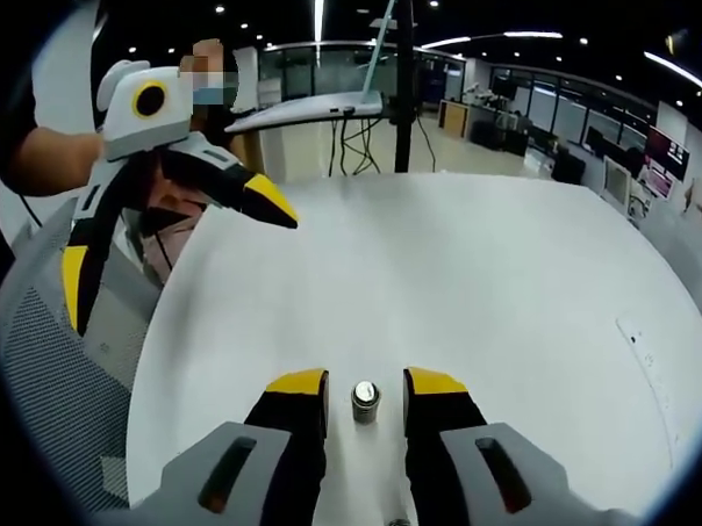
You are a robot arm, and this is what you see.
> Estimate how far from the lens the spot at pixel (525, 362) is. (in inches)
6.5 inches
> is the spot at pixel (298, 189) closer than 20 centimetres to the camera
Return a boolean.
false
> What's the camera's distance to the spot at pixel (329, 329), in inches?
8.1 inches
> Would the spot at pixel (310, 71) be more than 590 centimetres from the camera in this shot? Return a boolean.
false
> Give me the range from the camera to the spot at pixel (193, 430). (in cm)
12.7 centimetres
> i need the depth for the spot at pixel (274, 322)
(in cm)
21.2 centimetres
